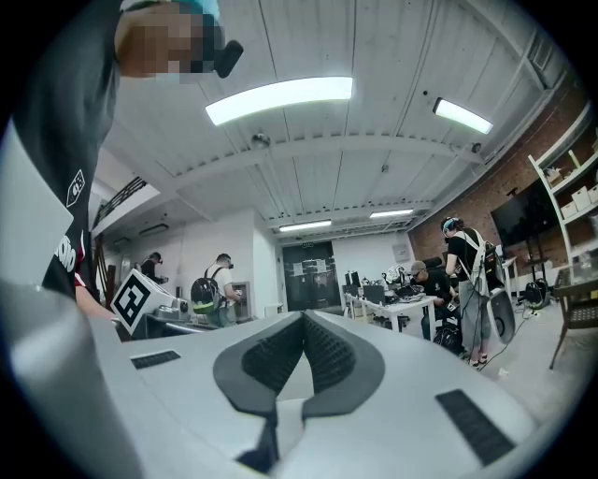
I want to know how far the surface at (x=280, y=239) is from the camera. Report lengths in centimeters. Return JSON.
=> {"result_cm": 483.8}
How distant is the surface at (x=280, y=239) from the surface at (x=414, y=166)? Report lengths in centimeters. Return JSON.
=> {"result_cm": 421.0}
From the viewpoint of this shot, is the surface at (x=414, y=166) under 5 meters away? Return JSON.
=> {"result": true}
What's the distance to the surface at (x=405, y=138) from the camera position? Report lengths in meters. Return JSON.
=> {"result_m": 1.599}
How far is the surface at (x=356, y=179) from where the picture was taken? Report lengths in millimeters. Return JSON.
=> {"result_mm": 2547}
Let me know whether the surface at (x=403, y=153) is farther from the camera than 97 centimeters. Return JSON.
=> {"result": true}
